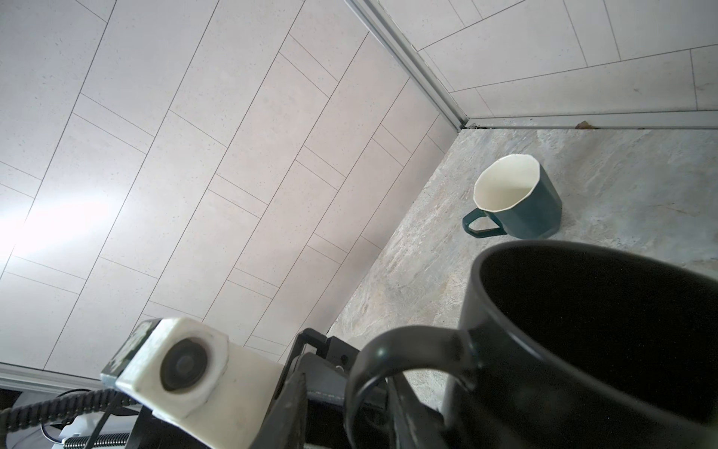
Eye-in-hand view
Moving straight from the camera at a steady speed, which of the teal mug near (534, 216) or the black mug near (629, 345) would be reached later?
The teal mug
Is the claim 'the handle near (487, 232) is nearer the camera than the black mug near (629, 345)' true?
No
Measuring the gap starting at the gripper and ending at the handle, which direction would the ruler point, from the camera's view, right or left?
Right
